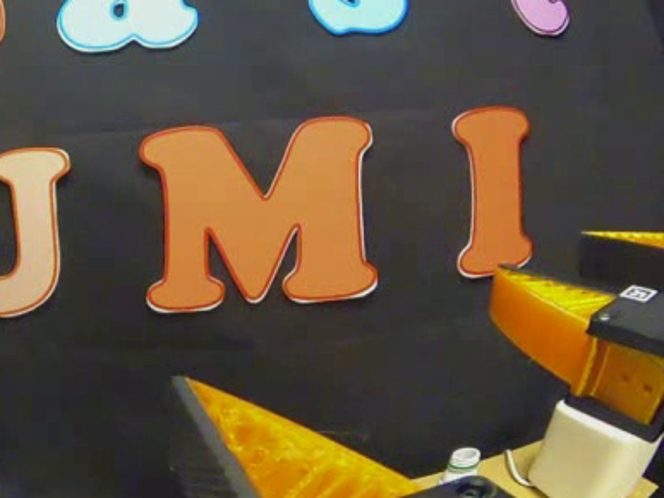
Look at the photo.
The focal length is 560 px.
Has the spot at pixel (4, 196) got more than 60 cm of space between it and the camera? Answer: Yes
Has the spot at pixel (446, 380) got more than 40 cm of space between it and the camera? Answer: Yes
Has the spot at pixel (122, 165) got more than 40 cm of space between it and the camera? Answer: Yes
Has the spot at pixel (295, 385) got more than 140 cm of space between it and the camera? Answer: No
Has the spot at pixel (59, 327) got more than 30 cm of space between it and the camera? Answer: Yes
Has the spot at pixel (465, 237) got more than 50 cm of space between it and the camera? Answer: Yes
